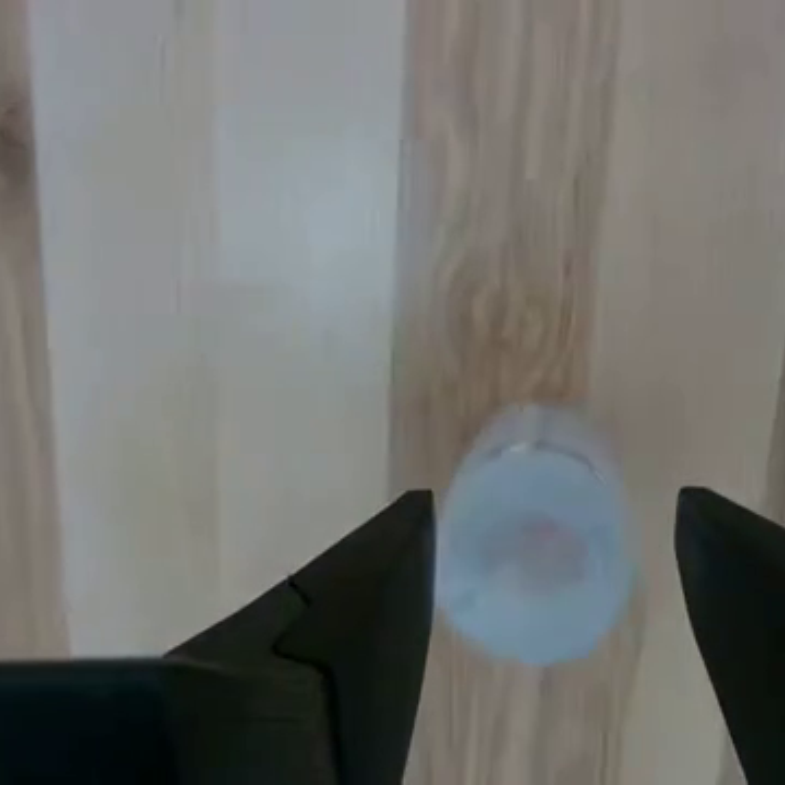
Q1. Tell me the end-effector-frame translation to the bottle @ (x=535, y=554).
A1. 2 mm left, 12 mm down, 10 mm forward

